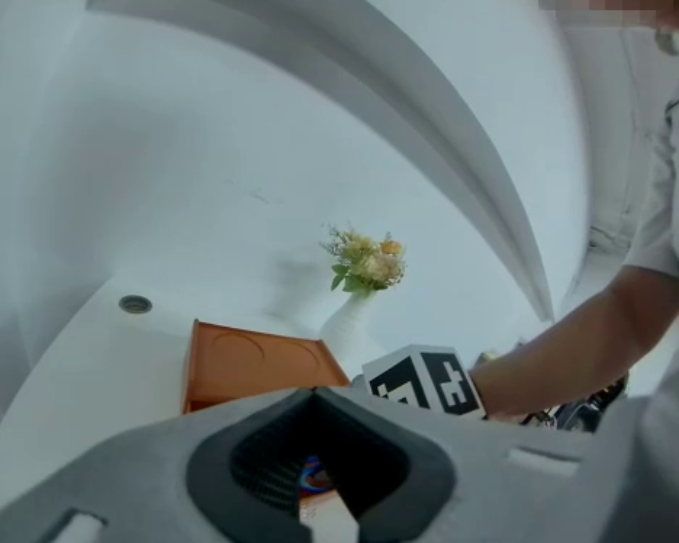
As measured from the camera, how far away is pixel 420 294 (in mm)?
885

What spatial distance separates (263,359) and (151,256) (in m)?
0.362

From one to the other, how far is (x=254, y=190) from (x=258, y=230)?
9.3cm

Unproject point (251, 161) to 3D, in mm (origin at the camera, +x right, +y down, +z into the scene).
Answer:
(-190, -248, 438)

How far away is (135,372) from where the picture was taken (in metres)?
0.224

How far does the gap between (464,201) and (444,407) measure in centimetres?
91.1

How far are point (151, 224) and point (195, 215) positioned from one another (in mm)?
101

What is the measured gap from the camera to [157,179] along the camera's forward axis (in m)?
0.351

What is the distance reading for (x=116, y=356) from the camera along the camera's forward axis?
8.59 inches

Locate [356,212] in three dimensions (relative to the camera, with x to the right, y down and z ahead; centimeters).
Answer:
(4.8, -16.6, 61.1)

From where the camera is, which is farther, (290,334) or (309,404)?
(290,334)

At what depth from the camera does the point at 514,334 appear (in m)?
2.064

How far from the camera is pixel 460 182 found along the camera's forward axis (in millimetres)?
784

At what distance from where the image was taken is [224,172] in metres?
0.417

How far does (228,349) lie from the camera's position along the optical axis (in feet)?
0.940

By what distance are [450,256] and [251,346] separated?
86.6 cm

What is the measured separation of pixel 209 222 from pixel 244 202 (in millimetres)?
92

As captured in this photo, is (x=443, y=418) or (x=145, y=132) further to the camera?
(x=145, y=132)

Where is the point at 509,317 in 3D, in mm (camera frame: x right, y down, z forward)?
(1529, 383, 1703)

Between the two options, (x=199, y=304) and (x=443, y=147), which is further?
(x=443, y=147)

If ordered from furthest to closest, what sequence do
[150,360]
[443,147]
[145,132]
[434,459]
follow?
[443,147] → [145,132] → [150,360] → [434,459]

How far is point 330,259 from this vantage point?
62.0 cm

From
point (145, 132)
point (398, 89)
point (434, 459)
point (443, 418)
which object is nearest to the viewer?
point (434, 459)
